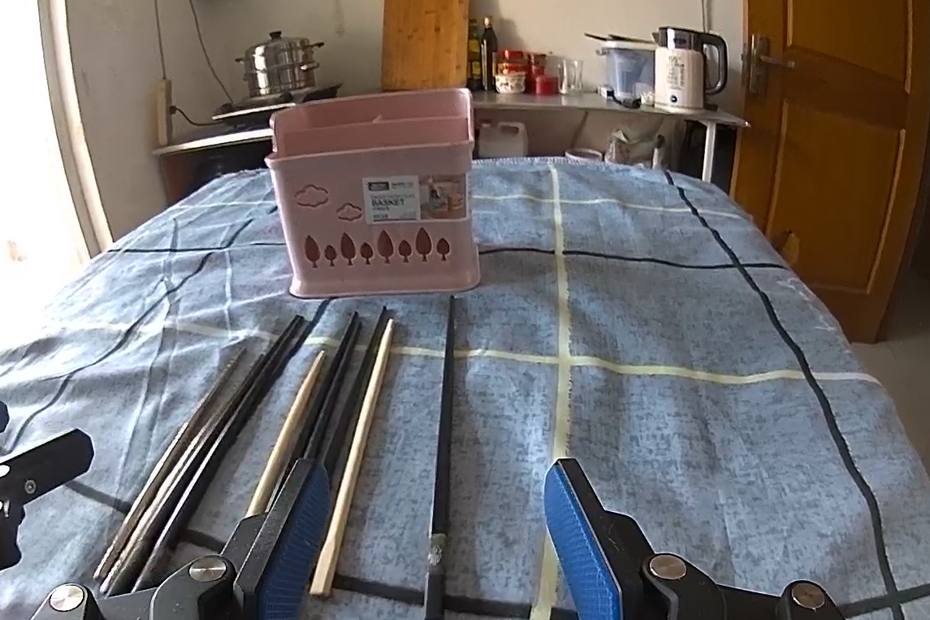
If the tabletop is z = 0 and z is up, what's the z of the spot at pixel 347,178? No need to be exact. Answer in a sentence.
Its height is 9 cm.
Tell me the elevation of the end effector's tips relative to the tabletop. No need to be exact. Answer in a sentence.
The drop is 7 cm.
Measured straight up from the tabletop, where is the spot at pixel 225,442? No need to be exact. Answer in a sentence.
It's 0 cm up.
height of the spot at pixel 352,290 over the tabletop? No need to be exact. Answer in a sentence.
It's 0 cm up.
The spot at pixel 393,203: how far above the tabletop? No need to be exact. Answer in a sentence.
Its height is 6 cm.
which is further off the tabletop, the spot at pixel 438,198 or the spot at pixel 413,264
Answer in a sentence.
It's the spot at pixel 438,198.
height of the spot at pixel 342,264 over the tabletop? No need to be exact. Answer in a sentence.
Its height is 2 cm.
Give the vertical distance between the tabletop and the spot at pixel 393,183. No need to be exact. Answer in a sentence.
It's 8 cm up.
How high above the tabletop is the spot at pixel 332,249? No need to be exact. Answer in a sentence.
It's 3 cm up.
